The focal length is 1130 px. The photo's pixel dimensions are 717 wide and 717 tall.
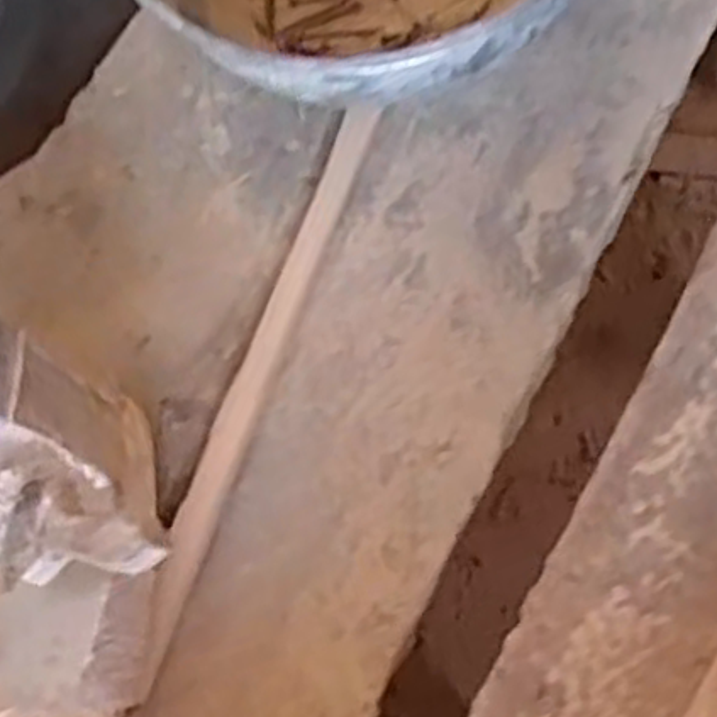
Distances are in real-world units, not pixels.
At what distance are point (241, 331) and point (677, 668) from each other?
279 mm

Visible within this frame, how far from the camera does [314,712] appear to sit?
533mm

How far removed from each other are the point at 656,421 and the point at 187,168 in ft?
0.952

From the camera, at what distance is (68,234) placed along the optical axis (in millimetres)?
615

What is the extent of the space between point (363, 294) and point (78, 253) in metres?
0.155

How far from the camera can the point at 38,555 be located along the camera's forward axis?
1.653 feet

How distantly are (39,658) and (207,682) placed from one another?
80mm

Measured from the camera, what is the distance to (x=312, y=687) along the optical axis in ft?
1.761

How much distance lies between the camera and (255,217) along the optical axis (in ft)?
2.042

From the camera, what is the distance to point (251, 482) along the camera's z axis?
576mm

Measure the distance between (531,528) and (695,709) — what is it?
28.30 inches

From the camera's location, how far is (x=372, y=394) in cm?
58.9

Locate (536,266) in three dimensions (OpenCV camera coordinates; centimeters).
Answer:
(9.6, -4.9, 60.2)

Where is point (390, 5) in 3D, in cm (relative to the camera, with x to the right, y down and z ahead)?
(1.9, -19.9, 63.8)

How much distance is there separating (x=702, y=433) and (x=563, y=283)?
0.348ft

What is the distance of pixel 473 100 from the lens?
2.067 feet

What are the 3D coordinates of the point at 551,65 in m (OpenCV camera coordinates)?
(0.111, -0.168, 0.647)

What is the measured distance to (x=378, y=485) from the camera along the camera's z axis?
1.860 feet
